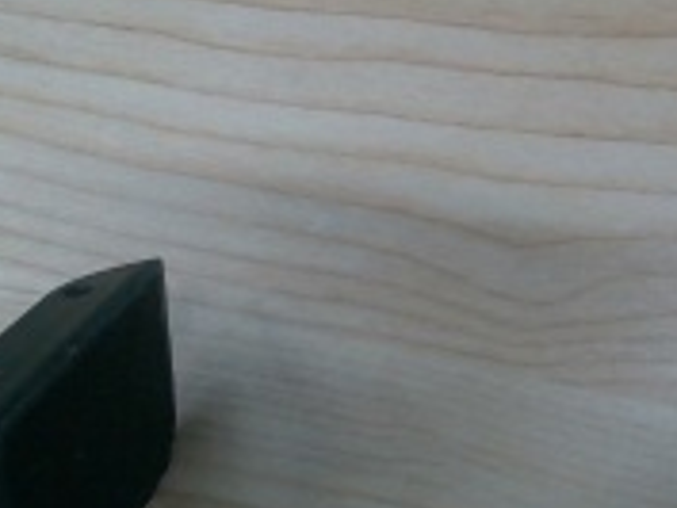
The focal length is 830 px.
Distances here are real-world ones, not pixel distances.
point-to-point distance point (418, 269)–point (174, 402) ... 3.8 cm
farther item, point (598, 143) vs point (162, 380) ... point (598, 143)
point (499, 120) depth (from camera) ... 12.6 cm
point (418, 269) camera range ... 11.7 cm
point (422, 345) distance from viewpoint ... 11.3 cm
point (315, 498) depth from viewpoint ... 10.6 cm
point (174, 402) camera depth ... 11.2 cm
